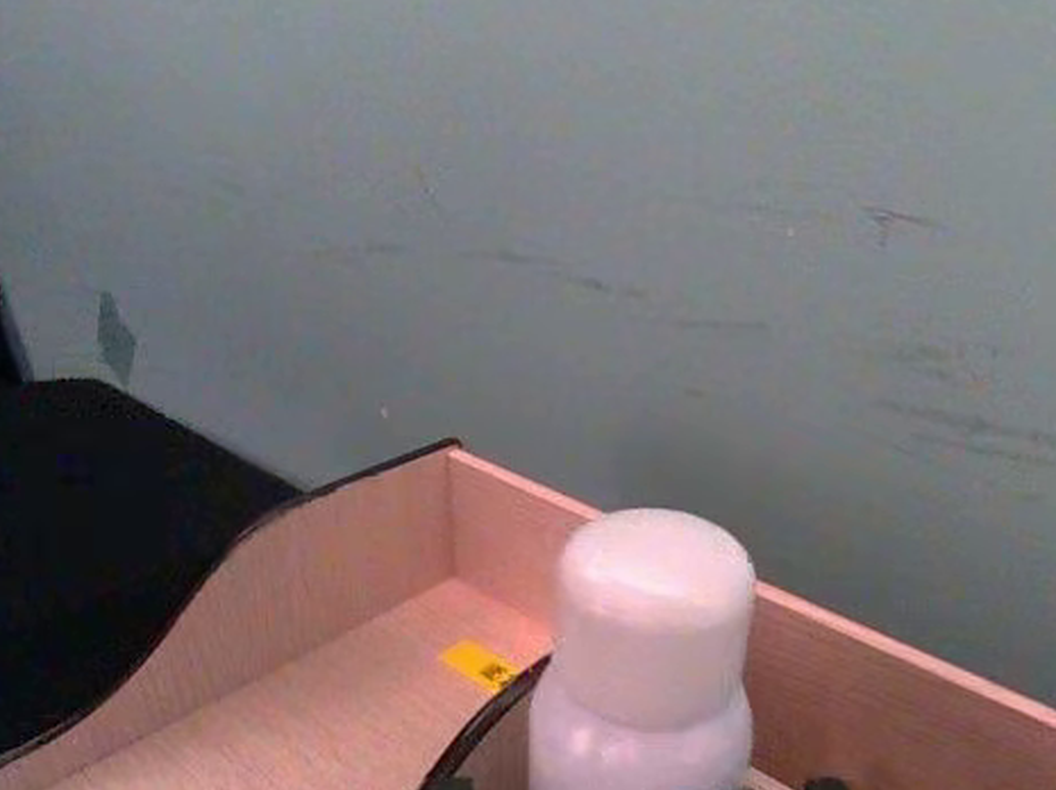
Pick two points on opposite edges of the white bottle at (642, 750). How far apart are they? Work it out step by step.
Physical size ≈ 4.2 cm
Opposite edges: (529, 748), (747, 753)
Apparent size = √((747 − 529)² + (753 − 748)²) = 218 px
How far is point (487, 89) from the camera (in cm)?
36.2
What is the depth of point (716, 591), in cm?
15.3
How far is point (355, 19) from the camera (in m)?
0.39
